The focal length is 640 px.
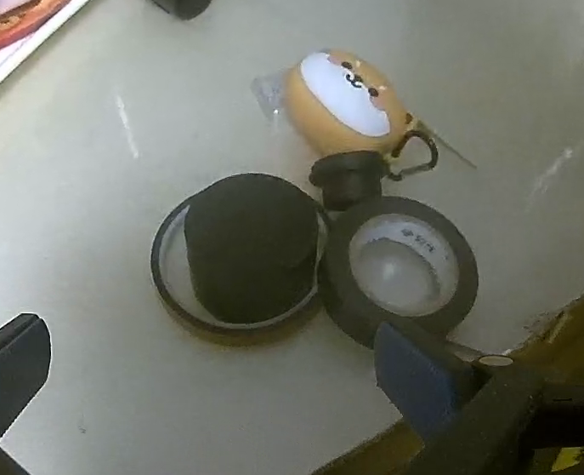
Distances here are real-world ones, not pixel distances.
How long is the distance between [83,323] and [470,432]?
23.7 centimetres

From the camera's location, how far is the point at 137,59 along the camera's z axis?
1.281 ft

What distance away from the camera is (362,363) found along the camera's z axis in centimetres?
27.8

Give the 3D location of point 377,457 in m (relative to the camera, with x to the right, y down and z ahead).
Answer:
(0.028, 0.070, 0.192)

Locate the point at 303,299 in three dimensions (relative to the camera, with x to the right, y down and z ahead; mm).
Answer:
(5, 27, 279)

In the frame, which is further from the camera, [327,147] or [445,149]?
[445,149]

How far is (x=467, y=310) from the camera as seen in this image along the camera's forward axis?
27.3cm

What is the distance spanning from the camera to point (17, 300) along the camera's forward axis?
28.6cm

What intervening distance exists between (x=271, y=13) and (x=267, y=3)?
1.3 centimetres

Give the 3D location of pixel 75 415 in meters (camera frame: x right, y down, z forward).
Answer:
(-0.092, 0.079, 0.255)

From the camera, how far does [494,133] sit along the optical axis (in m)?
0.362

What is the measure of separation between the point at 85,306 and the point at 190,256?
0.066m

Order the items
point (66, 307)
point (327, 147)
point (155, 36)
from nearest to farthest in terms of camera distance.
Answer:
point (66, 307)
point (327, 147)
point (155, 36)

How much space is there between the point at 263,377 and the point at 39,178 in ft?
0.553

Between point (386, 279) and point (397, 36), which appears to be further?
point (397, 36)

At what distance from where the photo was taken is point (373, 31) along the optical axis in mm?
414

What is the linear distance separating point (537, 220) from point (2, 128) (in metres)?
0.316

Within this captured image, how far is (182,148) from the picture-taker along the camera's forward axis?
34.6 cm

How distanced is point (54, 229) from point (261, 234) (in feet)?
0.392

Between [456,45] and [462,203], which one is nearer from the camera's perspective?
[462,203]

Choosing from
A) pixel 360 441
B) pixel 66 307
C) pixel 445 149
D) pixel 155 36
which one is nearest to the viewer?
pixel 360 441

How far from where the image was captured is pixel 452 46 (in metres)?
0.409

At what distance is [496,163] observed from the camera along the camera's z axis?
0.349 metres
